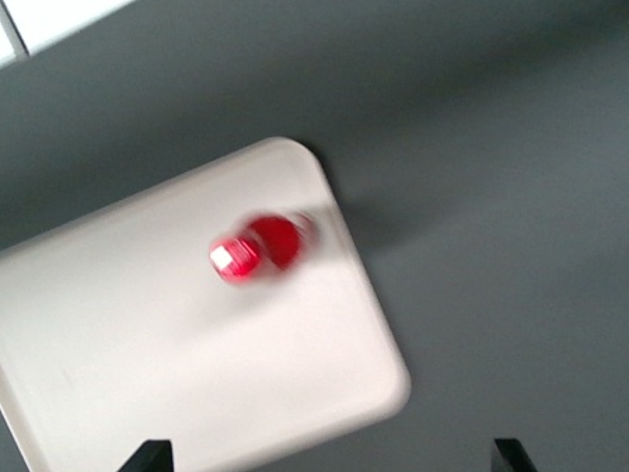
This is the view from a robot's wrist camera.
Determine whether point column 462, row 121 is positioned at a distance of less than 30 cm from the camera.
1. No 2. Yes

1

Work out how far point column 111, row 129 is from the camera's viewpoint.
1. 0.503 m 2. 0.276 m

1

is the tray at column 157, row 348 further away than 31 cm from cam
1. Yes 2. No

1

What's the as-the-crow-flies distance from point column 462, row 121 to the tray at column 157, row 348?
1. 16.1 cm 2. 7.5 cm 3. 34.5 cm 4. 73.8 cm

3

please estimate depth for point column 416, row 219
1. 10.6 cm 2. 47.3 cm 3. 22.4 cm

2

